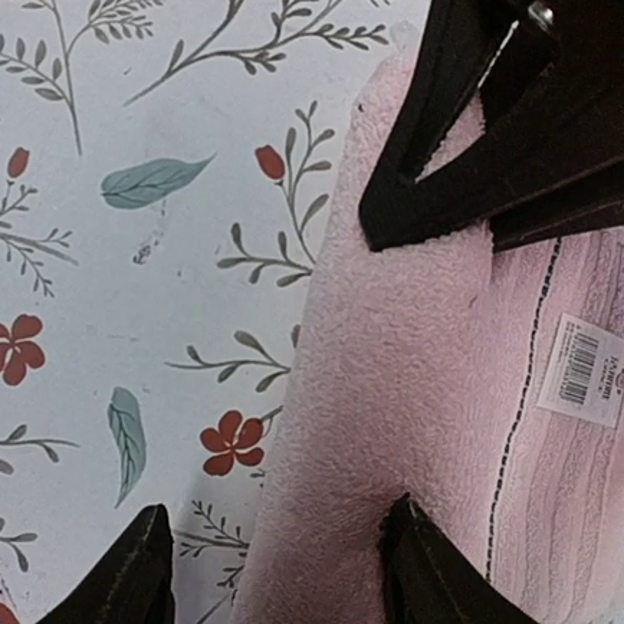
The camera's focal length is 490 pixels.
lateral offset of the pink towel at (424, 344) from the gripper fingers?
Maybe 3.0 cm to the right.

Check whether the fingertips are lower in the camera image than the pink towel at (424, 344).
Yes.

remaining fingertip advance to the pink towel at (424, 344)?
2.0 cm more.

